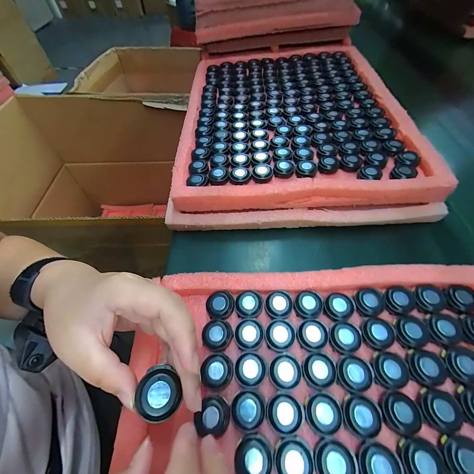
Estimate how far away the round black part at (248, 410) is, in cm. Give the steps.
Endpoints: (248, 390), (248, 430)
Real size ≈ 3.4 cm
Size in pixels = 430 - 390 = 40 px
Focal length ≈ 240 px
Distance = focal length × real size / size in pixels = 240 × 3.4 / 40 = 20.4 cm
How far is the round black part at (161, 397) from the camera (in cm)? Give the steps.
Endpoints: (158, 364), (158, 423)
Real size ≈ 3.7 cm
Size in pixels = 423 - 364 = 59 px
Distance = focal length × real size / size in pixels = 240 × 3.7 / 59 = 15.1 cm
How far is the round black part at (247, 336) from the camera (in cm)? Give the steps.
Endpoints: (248, 319), (248, 349)
Real size ≈ 3.0 cm
Size in pixels = 349 - 319 = 30 px
Distance = focal length × real size / size in pixels = 240 × 3.0 / 30 = 24.0 cm
